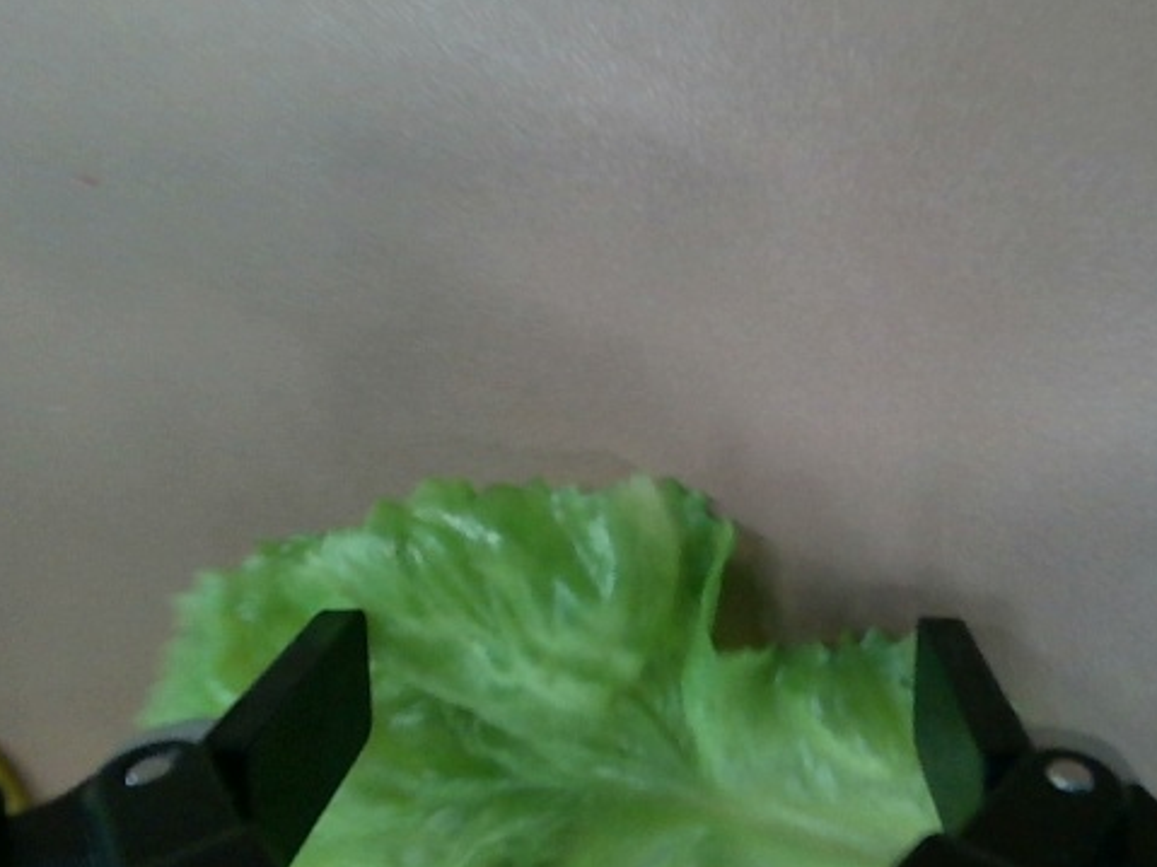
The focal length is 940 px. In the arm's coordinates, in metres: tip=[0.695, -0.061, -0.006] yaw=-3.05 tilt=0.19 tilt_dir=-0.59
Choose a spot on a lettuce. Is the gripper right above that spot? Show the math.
Lettuce: pixel (568, 723)
Where the gripper would land: (649, 638)
Gap right in the image ≈ -0.010 m
Gap up in the image ≈ -0.008 m
Image right, in the arm's axes = (cos(yaw), sin(yaw)) = (cos(-3.05), sin(-3.05)) = (-0.996, -0.091)
Image up, in the arm's axes = (-sin(yaw), cos(yaw)) = (0.091, -0.996)
Move = gap right × image right + gap up × image up = -0.010 × (-0.996, -0.091) + (-0.008) × (0.091, -0.996) = (0.009, 0.009) m
New position = tip + move = (0.695, -0.061) + (0.009, 0.009) = (0.704, -0.052) m
Distance to move = √(0.009² + 0.009²) = 0.013 m
Lined up (within 0.02 m)? 0.013 < 0.02, so yes
